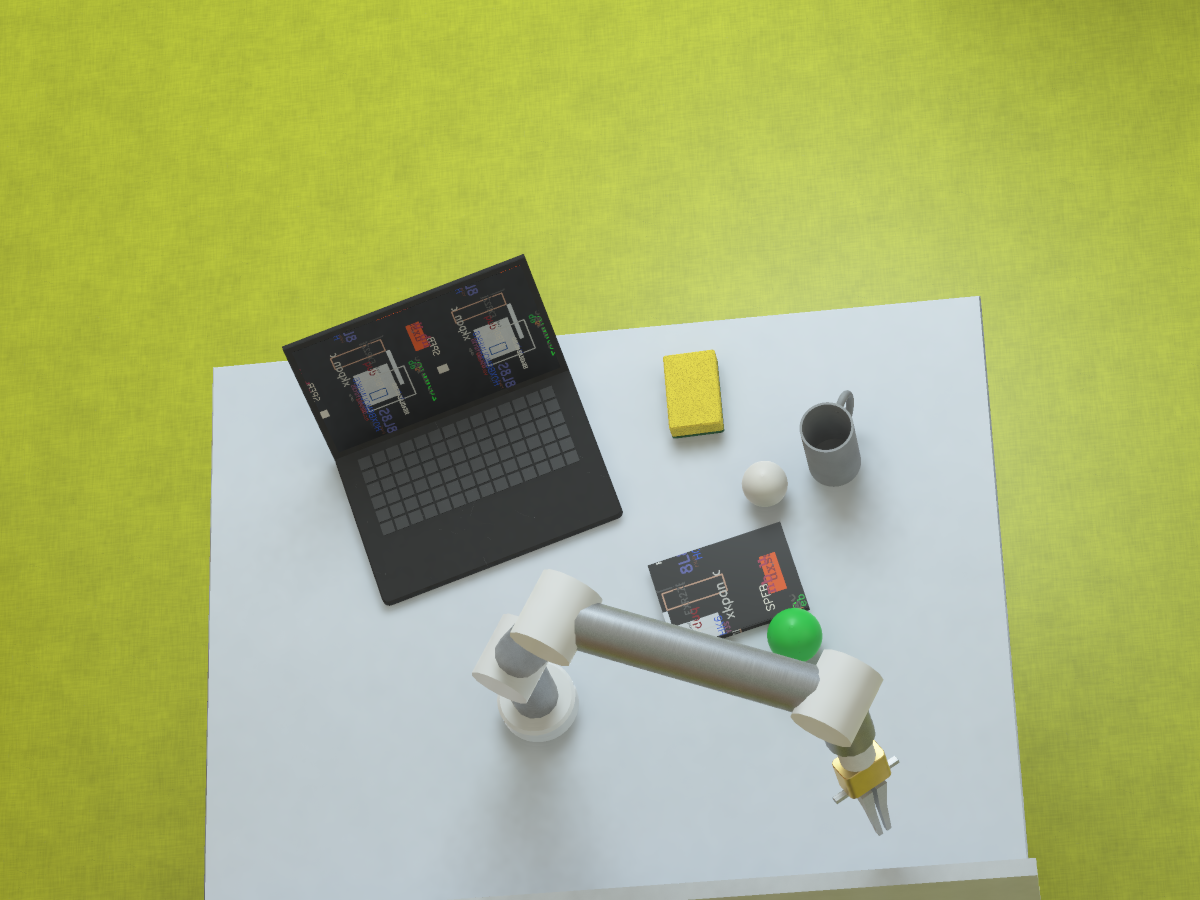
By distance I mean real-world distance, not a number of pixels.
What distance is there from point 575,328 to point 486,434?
822mm

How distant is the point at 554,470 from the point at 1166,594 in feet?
3.358

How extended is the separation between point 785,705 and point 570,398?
2.429 ft

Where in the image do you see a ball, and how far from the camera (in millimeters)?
[764, 483], 3960 millimeters

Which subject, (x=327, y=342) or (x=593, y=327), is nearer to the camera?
(x=327, y=342)

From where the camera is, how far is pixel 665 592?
156.35 inches

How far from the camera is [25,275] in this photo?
5.070 metres

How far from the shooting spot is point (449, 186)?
501.4cm

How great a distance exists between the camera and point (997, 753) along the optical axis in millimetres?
3841

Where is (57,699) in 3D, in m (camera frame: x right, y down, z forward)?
(-0.801, 0.368, 4.785)

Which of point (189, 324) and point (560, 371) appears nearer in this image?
point (560, 371)

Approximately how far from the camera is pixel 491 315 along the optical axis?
158.31 inches

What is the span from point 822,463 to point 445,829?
636 mm

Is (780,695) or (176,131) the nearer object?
(780,695)

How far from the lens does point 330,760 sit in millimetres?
3967

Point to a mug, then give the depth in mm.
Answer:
(831, 441), 4023 mm

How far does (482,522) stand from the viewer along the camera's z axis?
4044mm

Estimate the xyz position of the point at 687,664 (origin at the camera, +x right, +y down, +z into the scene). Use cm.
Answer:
(9.4, 23.0, 347.7)

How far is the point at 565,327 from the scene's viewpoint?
489.1cm
